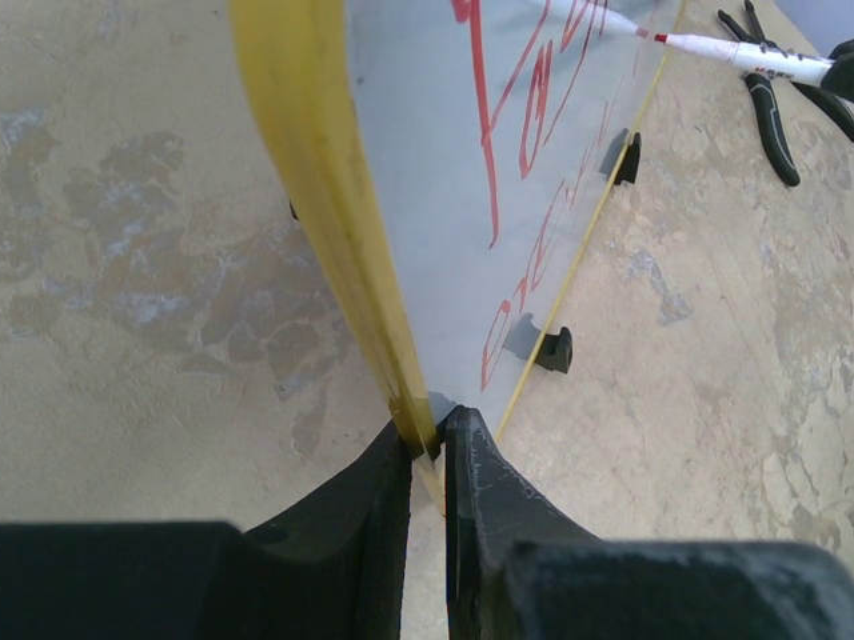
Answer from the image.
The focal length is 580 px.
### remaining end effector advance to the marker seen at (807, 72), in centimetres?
14.7 centimetres more.

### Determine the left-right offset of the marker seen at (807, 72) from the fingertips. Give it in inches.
5.7 inches right, approximately.

